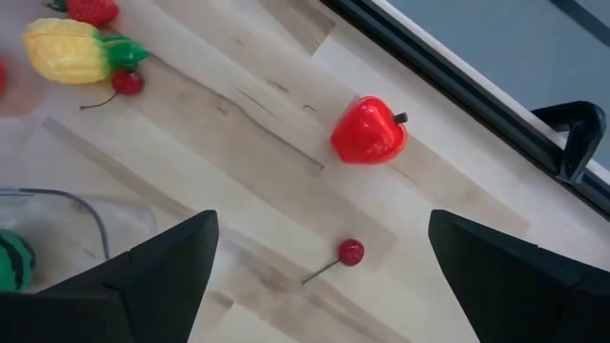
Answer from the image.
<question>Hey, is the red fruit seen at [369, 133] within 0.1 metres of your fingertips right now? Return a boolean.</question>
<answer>false</answer>
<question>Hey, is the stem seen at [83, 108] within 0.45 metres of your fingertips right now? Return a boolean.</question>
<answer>true</answer>
